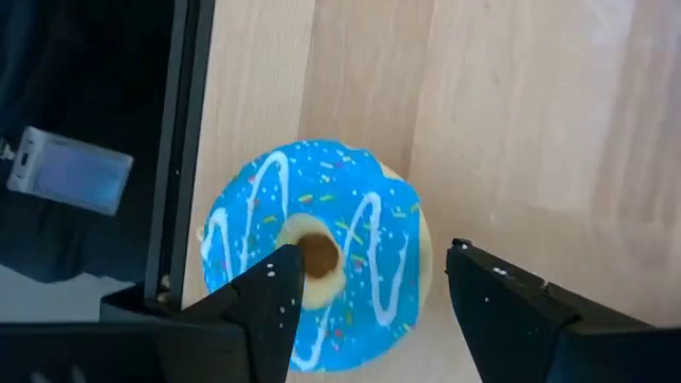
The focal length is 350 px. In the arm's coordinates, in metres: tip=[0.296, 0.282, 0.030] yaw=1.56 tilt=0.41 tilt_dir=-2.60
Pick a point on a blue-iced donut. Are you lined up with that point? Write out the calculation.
Blue-iced donut: at (317, 179)
Spot straight below the gripper: (375, 251)
Offset right in the picture ≈ -0.018 m
Offset up in the picture ≈ 0.023 m
Picture right, in the arm's axes = (cos(yaw), sin(yaw)) = (cos(1.56), sin(1.56)) = (0.011, 1.000)
Picture up, in the arm's axes = (-sin(yaw), cos(yaw)) = (-1.000, 0.011)
Move = offset right * picture right + offset up * picture up = -0.018 * (0.011, 1.000) + 0.023 * (-1.000, 0.011) = (-0.023, -0.018) m
New position = tip + move = (0.296, 0.282) + (-0.023, -0.018) = (0.273, 0.264) m
Length of the move = sqrt((-0.023)^2 + (-0.018)^2) = 0.029 m
Lined up (within 0.02 m)? 0.029 >= 0.02, so no
